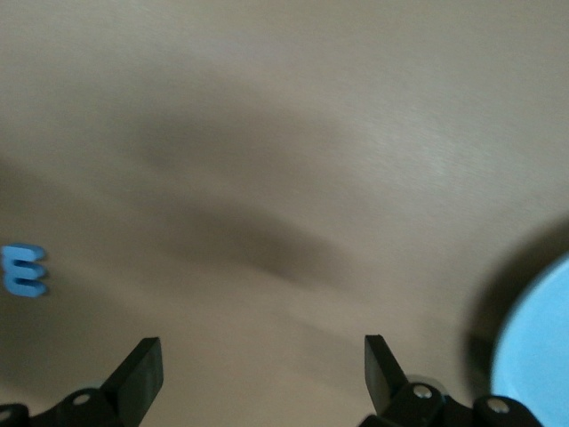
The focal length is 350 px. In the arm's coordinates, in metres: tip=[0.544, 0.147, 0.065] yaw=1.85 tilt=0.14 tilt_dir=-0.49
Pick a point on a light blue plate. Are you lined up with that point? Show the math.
Light blue plate: pixel (530, 366)
Going straight down, the gripper lands at: (279, 281)
Offset right in the picture: about 0.164 m
Offset up in the picture: about -0.054 m
Picture right, in the arm's axes = (cos(yaw), sin(yaw)) = (cos(1.85), sin(1.85)) = (-0.276, 0.961)
Picture up, in the arm's axes = (-sin(yaw), cos(yaw)) = (-0.961, -0.276)
Move = offset right * picture right + offset up * picture up = 0.164 * (-0.276, 0.961) + (-0.054) * (-0.961, -0.276) = (0.007, 0.173) m
New position = tip + move = (0.544, 0.147) + (0.007, 0.173) = (0.551, 0.320) m
Distance to move = sqrt(0.007^2 + 0.173^2) = 0.173 m
Lined up (within 0.02 m)? 0.173 >= 0.02, so no
